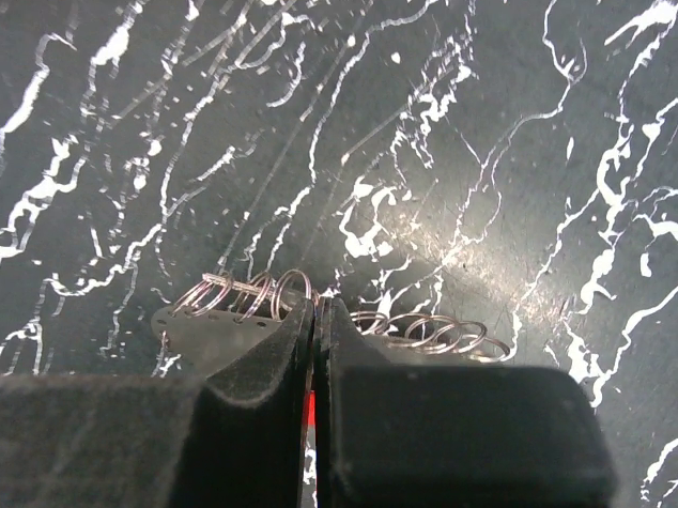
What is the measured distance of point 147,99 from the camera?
9.74 inches

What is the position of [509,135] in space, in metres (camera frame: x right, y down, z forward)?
(0.089, -0.062, 0.218)

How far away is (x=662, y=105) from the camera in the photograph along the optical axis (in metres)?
0.208

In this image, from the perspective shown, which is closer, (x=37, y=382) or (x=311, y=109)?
(x=37, y=382)

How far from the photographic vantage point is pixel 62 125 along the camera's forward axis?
0.255 meters

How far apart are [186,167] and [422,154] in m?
0.134

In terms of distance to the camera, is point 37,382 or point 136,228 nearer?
point 37,382

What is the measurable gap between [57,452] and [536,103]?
0.792ft

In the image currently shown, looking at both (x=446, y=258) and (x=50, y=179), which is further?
(x=50, y=179)

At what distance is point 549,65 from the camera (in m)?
0.216

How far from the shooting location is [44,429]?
0.030 metres

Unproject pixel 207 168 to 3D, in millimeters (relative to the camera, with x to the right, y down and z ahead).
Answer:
(-75, -49, 240)

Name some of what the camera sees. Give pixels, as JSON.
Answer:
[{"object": "keyring", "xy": [311, 409]}]

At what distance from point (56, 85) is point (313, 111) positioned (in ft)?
0.536

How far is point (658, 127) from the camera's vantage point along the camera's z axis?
20.8cm

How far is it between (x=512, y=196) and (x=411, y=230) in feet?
0.180

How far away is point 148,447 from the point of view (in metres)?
0.030

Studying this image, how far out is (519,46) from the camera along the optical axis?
0.718 feet
